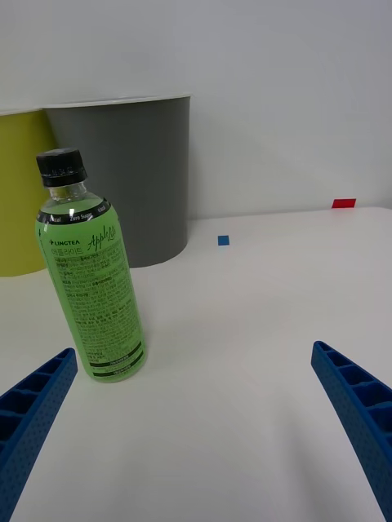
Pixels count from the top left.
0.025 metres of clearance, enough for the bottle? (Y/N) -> N
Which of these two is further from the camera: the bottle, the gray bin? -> gray bin
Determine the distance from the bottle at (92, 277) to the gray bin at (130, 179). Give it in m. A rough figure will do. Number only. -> 0.21
